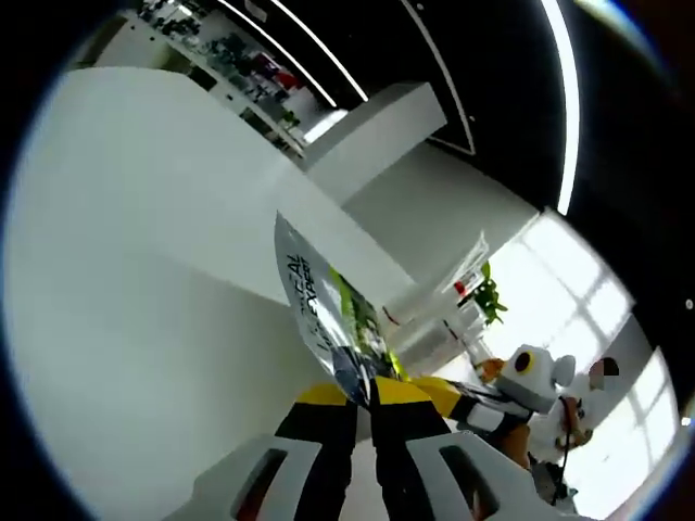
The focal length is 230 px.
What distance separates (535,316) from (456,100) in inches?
104.00

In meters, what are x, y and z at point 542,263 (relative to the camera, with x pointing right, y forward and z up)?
(2.042, 1.958, 0.127)

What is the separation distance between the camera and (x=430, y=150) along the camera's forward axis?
3.503 m

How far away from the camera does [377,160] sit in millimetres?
2704

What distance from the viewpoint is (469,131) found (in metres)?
2.416

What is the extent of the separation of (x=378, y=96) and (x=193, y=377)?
3503 millimetres

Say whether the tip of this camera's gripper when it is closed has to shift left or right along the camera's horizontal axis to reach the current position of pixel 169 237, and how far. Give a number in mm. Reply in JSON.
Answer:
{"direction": "left", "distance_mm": 102}

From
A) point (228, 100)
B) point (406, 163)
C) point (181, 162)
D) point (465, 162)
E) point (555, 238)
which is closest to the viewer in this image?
point (181, 162)

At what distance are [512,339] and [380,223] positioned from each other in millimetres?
2389

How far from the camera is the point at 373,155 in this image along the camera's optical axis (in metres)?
2.643

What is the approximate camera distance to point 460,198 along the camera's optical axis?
2.829m

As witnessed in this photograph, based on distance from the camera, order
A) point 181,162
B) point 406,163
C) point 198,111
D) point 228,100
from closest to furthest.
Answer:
point 181,162 < point 198,111 < point 228,100 < point 406,163

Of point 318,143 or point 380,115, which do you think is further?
point 318,143

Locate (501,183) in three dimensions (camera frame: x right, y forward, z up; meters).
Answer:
(1.971, 2.563, 1.253)

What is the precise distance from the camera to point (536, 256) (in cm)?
201.9

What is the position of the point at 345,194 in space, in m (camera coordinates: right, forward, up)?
(-0.165, 2.904, 1.048)

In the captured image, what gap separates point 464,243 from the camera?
257.7 centimetres

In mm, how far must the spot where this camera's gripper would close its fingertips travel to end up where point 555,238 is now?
2965

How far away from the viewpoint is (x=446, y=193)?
298.3cm

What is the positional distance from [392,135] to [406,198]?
1.056 m

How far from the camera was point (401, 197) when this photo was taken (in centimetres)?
339.1

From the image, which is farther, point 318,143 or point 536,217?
point 318,143

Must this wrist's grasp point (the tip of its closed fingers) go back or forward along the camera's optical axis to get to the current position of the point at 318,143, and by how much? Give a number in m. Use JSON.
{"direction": "forward", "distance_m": 2.489}

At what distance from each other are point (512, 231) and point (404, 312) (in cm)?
274.1

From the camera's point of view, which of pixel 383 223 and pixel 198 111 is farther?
pixel 383 223

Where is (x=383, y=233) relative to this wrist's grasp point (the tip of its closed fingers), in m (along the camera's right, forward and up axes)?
(0.368, 3.142, 0.635)

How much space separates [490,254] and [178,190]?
2.783 m
